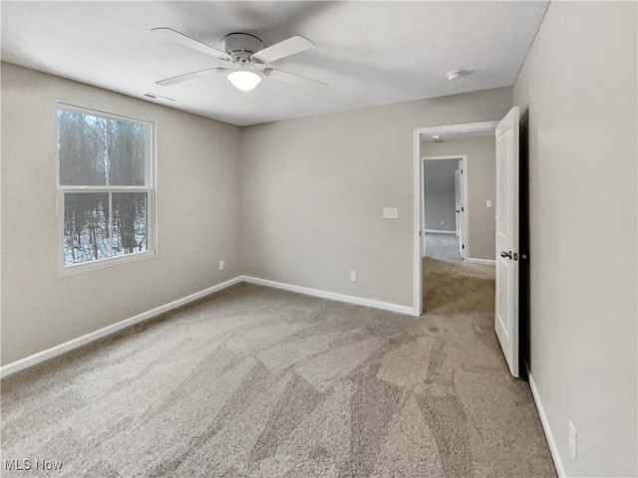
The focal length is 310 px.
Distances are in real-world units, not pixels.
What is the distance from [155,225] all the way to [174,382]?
1.94 m

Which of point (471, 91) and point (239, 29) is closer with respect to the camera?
point (239, 29)

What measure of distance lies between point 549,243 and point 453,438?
121 cm

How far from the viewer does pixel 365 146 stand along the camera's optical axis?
3719 mm

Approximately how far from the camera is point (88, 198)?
295 centimetres

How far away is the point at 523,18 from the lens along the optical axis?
1803 millimetres

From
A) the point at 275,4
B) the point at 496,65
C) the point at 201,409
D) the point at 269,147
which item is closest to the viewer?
the point at 275,4

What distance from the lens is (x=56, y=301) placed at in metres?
2.71

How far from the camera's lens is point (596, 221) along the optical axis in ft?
3.62

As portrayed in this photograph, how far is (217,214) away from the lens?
14.4ft

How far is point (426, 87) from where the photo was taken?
2.96 meters

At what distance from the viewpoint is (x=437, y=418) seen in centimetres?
190

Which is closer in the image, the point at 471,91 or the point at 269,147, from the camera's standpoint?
the point at 471,91

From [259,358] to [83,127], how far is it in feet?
8.77

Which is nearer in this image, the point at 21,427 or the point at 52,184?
the point at 21,427

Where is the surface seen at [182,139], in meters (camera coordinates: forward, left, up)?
(3.81, 1.67, 1.22)

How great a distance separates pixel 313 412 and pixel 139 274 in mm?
2523

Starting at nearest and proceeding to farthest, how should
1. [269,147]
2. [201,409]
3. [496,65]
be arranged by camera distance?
[201,409]
[496,65]
[269,147]

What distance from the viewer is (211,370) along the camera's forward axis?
246 cm

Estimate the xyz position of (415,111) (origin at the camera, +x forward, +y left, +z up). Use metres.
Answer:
(3.39, -1.05, 1.40)

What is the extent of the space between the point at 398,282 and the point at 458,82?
6.99 feet

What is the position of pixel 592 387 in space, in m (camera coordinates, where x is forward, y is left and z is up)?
(1.14, -1.00, -0.55)

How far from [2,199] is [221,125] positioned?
8.50ft
